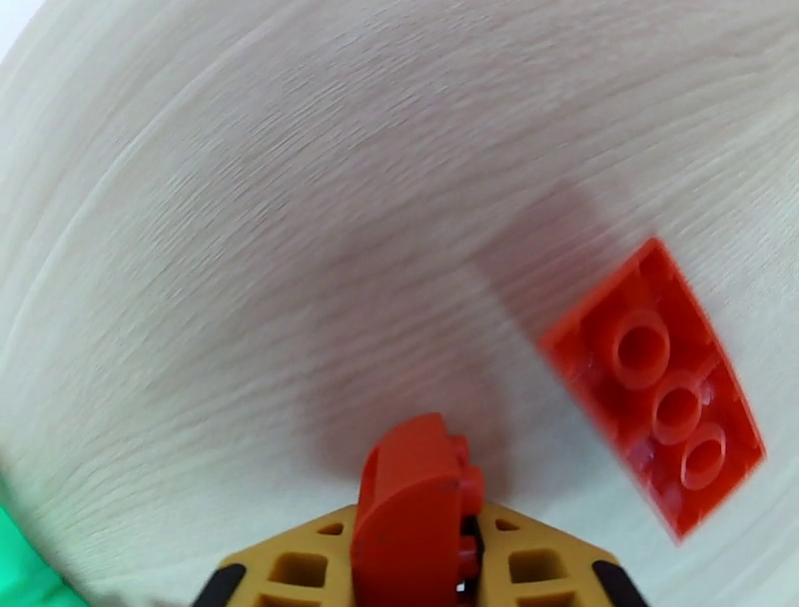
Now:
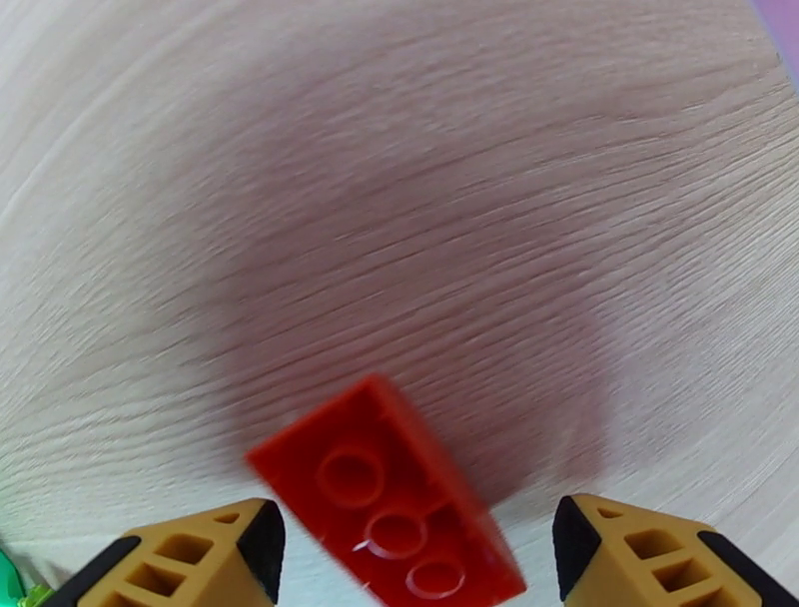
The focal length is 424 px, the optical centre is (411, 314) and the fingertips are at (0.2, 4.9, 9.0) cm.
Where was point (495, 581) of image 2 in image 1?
[746, 448]
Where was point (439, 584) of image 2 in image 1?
[706, 465]
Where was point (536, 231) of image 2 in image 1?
[706, 139]
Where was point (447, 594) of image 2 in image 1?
[712, 475]
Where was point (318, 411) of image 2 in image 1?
[615, 281]
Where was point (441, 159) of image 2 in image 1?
[627, 82]
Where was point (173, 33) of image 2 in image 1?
out of view
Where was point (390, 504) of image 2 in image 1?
[673, 376]
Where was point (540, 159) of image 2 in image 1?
[692, 85]
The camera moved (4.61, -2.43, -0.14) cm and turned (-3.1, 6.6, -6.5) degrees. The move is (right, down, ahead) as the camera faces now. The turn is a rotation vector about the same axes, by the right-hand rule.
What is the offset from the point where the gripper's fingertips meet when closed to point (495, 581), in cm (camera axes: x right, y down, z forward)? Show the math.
In image 1: (746, 448)
Lens distortion: too large to triangulate
Depth by eye ~ 7.9 cm
Right of the camera ~ 1.9 cm
Down from the camera ~ 6.1 cm
Offset = (right, down, depth) - fingertips = (1.9, 6.1, 7.9) - (0.2, 4.9, 9.0) = (1.7, 1.2, -1.1) cm
Between the fingers? yes
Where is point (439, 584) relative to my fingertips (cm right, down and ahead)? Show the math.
In image 1: (706, 465)
Lens distortion: too large to triangulate
Depth by eye ~ 8.0 cm
Right of the camera ~ 0.6 cm
Down from the camera ~ 6.1 cm
Offset = (right, down, depth) - fingertips = (0.6, 6.1, 8.0) - (0.2, 4.9, 9.0) = (0.4, 1.2, -1.0) cm
Between the fingers? yes
